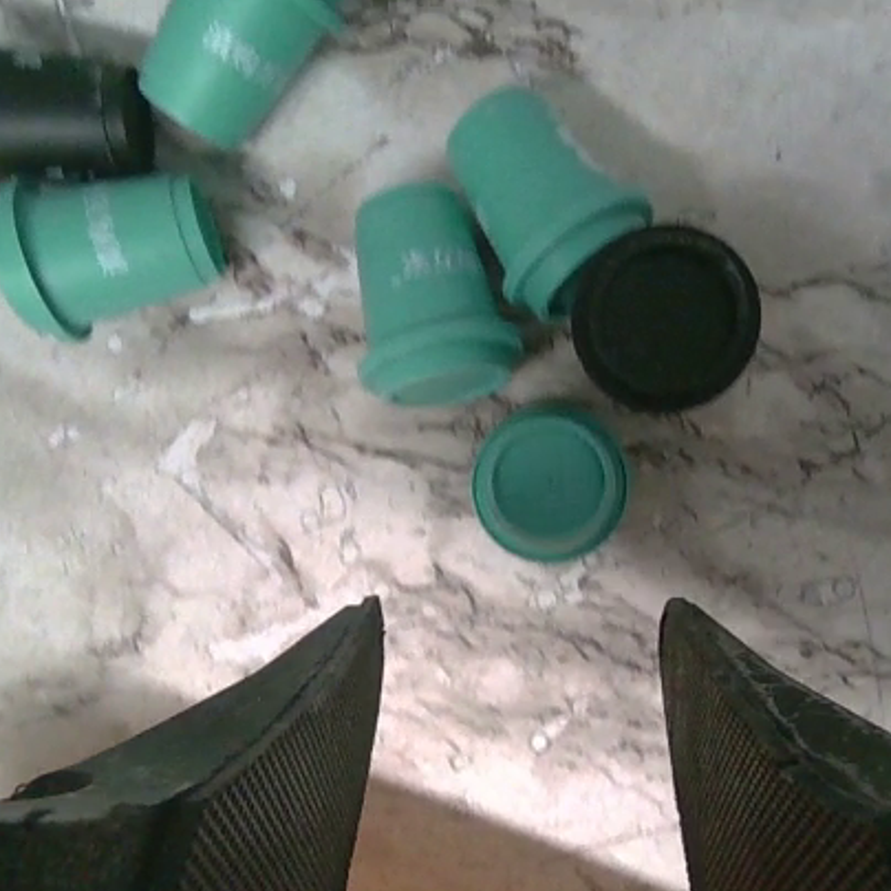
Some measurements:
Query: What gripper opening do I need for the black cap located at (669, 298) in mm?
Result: 35 mm.
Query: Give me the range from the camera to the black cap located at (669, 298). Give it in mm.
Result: 163 mm.
